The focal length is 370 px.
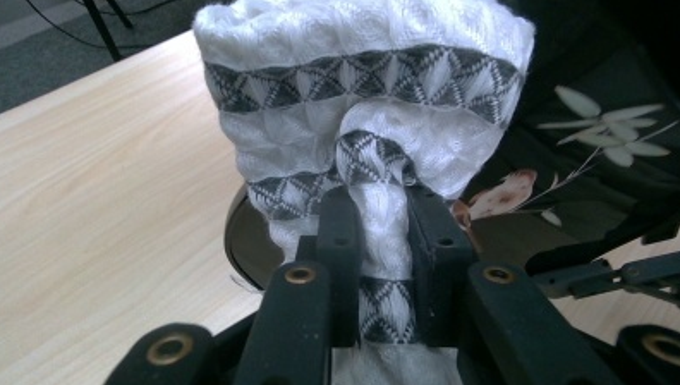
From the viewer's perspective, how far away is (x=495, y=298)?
6.3 centimetres

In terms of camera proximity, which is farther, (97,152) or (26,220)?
(97,152)

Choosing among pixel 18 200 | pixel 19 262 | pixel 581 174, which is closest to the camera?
pixel 581 174

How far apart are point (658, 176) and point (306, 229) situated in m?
0.13

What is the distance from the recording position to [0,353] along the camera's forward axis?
10.22 inches

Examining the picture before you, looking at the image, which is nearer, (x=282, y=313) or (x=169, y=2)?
(x=282, y=313)

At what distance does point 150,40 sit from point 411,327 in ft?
4.51

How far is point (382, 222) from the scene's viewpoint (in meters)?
0.09

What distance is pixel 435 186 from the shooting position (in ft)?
0.32

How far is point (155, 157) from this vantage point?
340 mm

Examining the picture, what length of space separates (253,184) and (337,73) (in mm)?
38

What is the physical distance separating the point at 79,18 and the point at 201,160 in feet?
4.14

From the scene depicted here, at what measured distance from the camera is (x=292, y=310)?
6.1 cm

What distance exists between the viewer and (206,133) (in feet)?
1.17

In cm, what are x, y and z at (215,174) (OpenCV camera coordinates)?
(-11.3, -1.6, 33.8)

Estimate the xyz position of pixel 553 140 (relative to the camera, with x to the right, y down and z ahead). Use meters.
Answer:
(0.076, -0.019, 0.131)

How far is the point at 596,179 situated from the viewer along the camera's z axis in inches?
5.53

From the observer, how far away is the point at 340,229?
0.269 ft

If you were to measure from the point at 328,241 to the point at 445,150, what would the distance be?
4.1 cm

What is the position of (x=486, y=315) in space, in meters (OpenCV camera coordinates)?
(0.024, 0.020, 0.060)

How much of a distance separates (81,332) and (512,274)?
31.0 cm

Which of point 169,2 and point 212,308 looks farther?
point 169,2

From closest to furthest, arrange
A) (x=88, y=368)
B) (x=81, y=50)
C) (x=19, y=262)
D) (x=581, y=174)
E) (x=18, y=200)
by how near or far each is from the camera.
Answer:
1. (x=581, y=174)
2. (x=88, y=368)
3. (x=19, y=262)
4. (x=18, y=200)
5. (x=81, y=50)
